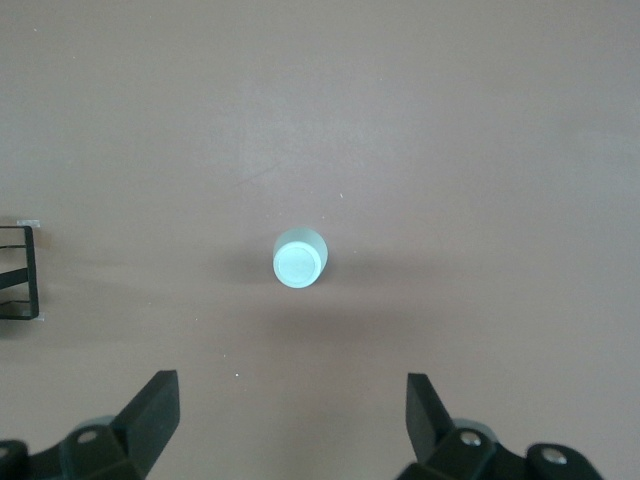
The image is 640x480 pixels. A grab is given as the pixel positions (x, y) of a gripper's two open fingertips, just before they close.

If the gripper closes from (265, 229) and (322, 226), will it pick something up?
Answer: No

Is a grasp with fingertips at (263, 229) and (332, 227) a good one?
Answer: No

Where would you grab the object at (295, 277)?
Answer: [[268, 249], [330, 264]]

